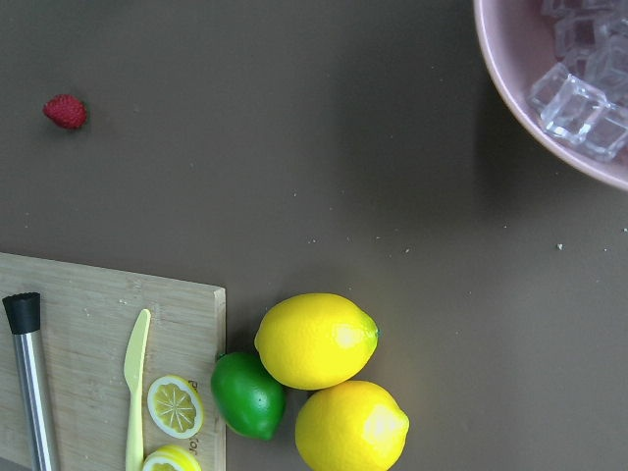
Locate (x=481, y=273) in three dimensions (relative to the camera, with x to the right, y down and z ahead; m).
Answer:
(0.114, 0.027, 0.313)

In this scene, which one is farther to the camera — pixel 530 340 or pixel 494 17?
pixel 530 340

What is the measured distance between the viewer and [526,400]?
31.2 cm

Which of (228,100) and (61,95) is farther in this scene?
(61,95)

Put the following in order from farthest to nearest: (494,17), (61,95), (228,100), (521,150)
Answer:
(61,95) > (228,100) > (521,150) > (494,17)

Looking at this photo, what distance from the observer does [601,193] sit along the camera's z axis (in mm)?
280

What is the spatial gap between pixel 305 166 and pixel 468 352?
18.2 centimetres

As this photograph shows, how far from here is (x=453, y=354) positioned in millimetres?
327

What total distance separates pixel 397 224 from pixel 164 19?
262 millimetres

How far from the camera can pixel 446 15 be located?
11.84 inches

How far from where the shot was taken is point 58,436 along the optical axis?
469 millimetres

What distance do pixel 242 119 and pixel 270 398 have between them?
0.221 metres

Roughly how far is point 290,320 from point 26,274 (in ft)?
1.045

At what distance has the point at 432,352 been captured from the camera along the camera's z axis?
1.091ft

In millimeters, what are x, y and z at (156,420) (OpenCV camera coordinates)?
(-145, 170, 413)

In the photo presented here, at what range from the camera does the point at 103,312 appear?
1.402 feet

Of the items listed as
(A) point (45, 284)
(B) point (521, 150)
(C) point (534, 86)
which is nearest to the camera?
(C) point (534, 86)

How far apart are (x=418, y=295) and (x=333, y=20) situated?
0.210 meters

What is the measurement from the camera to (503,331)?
0.312m

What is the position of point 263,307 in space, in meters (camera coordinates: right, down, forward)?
(-0.044, 0.062, 0.382)

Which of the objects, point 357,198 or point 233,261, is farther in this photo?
point 233,261

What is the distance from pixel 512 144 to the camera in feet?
0.969

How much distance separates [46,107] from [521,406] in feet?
1.488
